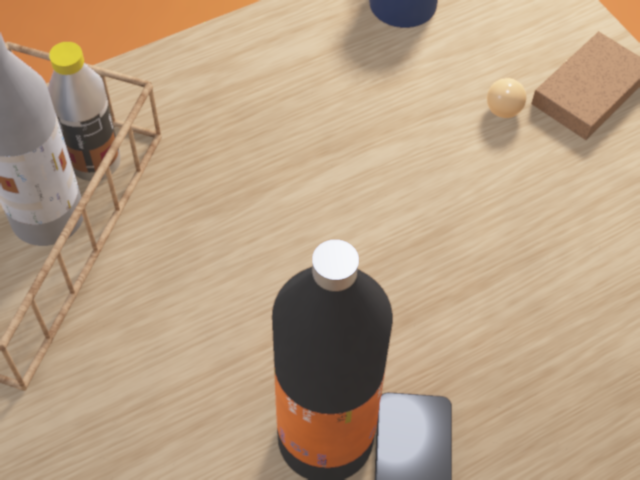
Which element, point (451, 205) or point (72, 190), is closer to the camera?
point (72, 190)

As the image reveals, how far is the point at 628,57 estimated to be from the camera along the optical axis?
117.5 centimetres

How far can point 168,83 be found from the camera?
117.6 cm

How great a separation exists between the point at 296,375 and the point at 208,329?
267 mm

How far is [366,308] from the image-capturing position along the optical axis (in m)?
0.723

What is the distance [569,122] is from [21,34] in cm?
141.3

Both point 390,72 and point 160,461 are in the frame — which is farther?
point 390,72

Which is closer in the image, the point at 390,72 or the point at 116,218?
the point at 116,218

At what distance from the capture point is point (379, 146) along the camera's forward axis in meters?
1.133

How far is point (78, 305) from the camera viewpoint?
1.023m

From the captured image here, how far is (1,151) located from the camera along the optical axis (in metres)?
0.926

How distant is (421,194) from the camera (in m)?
1.101

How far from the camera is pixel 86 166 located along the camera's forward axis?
1081 mm

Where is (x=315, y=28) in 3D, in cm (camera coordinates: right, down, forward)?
(-0.5, -24.7, 122.5)

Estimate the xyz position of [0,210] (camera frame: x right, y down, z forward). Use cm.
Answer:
(-33.0, -3.0, 108.1)

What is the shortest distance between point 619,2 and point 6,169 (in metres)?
1.678

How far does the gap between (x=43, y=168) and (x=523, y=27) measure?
0.591 m

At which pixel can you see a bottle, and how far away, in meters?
(329, 364), 0.732 meters
